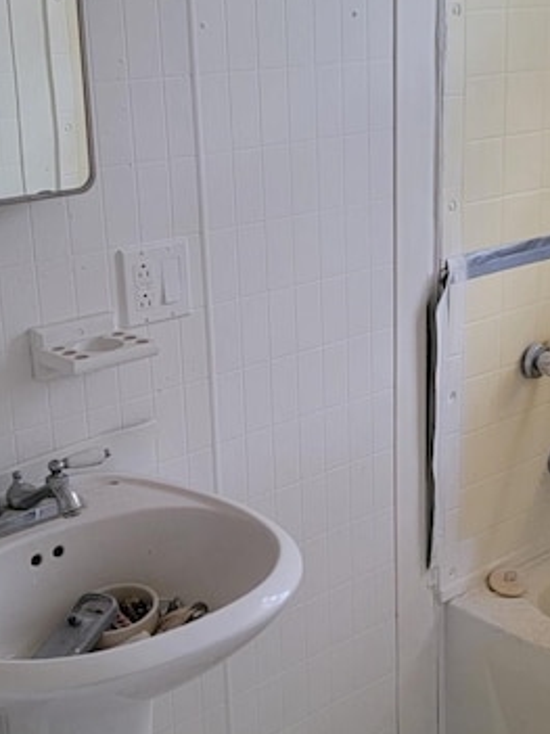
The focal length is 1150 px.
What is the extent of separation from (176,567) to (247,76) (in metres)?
0.75

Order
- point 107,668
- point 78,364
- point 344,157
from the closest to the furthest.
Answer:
point 107,668
point 78,364
point 344,157

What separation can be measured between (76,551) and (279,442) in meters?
0.48

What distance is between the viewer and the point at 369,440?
210 centimetres

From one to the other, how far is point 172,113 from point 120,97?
93mm

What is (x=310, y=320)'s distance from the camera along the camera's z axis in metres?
1.96

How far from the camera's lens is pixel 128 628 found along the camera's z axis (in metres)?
1.50

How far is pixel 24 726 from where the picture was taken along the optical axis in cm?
145

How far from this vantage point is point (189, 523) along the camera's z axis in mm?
1625

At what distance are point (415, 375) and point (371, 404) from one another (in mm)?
118

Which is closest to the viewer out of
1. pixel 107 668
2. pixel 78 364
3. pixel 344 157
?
pixel 107 668

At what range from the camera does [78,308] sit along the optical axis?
1.66 m

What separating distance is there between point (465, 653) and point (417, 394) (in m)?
0.54

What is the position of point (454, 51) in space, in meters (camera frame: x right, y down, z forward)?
(0.32, -0.56, 2.05)

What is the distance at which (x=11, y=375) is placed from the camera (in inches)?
63.5

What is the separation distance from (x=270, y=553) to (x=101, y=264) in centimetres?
49

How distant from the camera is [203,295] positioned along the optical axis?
1805 millimetres

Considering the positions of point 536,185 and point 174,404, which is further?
point 536,185

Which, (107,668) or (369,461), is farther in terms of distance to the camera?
(369,461)

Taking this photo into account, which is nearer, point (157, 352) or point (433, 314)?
point (157, 352)

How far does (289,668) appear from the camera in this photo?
6.79 feet

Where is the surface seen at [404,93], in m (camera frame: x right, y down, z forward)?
(0.23, -0.48, 2.00)

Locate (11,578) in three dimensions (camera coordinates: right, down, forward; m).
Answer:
(-0.35, 0.28, 1.53)
